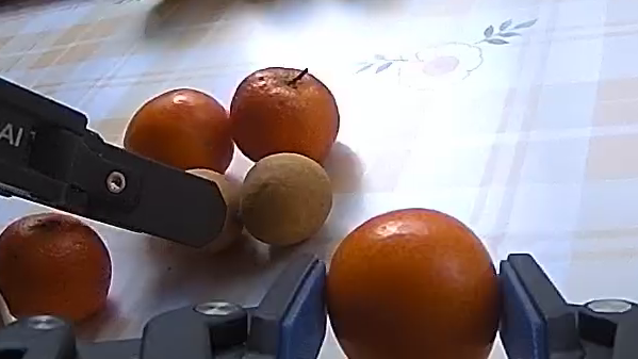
Say the depth of the small brown fruit located at x=284, y=193. Answer in cm. A rough figure will do. Leave out the unit. 22
Does the small brown fruit located at x=284, y=193 measure wider than 4.9 cm across? No
